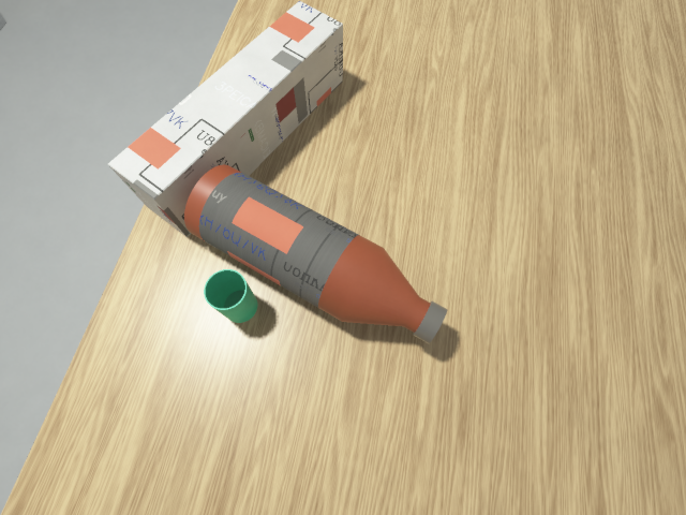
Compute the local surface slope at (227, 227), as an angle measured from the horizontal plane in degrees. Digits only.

40

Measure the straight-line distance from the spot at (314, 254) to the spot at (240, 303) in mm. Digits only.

66

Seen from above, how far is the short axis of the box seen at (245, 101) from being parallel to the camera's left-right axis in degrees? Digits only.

36

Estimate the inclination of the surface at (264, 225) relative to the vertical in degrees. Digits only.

77

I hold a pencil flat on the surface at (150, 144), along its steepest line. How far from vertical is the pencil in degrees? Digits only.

90

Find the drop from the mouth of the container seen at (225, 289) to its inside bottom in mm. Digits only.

46

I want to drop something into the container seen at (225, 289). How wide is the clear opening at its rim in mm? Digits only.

30

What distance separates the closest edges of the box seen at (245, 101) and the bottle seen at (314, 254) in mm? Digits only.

9

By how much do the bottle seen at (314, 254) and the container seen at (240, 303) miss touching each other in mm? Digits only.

11

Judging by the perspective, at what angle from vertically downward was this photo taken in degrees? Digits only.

22

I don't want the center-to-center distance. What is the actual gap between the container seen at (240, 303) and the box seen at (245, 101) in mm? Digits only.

69

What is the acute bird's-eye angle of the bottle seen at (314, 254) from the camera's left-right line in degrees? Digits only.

31

